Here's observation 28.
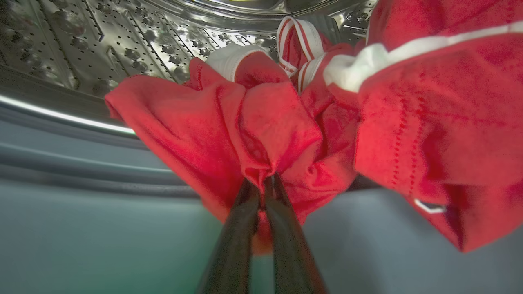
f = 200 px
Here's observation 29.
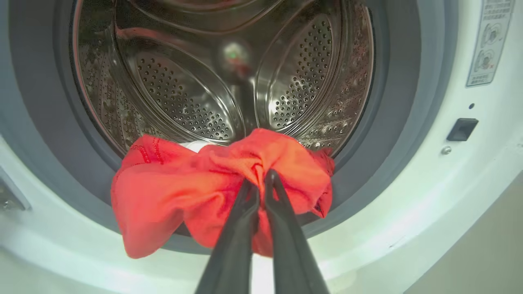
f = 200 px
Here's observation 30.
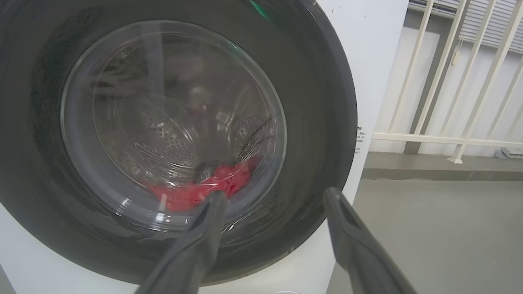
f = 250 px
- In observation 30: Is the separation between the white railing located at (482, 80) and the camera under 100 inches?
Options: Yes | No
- Yes
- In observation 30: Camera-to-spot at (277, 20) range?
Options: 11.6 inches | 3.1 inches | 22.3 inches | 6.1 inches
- 11.6 inches
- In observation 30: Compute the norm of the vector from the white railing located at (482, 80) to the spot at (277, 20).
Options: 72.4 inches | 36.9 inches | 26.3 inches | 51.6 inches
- 72.4 inches
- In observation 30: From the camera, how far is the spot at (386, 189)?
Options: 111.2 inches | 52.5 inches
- 52.5 inches
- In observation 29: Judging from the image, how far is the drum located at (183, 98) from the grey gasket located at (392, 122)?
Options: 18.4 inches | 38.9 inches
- 18.4 inches
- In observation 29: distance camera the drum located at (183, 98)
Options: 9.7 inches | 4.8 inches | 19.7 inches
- 19.7 inches
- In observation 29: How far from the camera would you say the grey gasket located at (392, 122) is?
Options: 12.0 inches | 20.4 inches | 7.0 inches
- 7.0 inches
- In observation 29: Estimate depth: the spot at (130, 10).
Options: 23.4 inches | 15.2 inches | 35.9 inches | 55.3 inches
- 15.2 inches
